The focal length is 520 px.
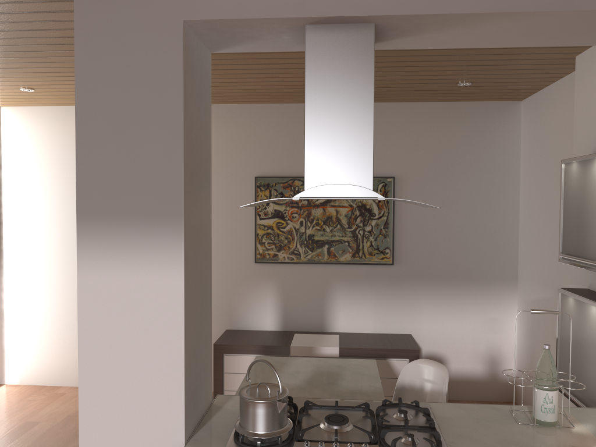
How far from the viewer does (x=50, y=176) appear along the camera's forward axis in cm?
494

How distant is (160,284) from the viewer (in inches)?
73.3

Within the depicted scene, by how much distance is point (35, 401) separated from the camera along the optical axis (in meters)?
4.62

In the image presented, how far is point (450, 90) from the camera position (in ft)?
13.6

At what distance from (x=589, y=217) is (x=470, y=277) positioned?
206 cm

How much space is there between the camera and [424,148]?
4.64 meters

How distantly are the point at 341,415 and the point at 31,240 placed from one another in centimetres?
405

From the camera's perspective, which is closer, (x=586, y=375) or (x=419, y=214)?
(x=586, y=375)

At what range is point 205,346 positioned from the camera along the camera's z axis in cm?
215

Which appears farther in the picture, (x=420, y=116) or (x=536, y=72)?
(x=420, y=116)

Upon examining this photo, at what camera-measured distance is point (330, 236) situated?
4731 millimetres

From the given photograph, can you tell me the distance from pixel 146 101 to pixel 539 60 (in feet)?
8.53

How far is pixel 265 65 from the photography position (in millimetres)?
3427

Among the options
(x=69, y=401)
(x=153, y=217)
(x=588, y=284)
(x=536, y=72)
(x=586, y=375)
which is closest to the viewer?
(x=153, y=217)

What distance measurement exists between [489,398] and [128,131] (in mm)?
4152

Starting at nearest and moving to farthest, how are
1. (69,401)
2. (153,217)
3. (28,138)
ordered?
(153,217)
(69,401)
(28,138)

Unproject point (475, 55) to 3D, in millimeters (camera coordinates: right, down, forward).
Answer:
(1085, -1032, 3161)

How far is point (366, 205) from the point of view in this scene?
185 inches

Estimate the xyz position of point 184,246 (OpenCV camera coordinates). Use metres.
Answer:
(-0.41, 0.08, 1.86)

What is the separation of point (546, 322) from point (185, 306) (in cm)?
318

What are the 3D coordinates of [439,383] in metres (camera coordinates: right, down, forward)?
(0.81, 0.91, 2.94)

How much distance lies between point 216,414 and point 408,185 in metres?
3.07

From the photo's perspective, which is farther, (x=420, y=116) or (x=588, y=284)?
(x=420, y=116)
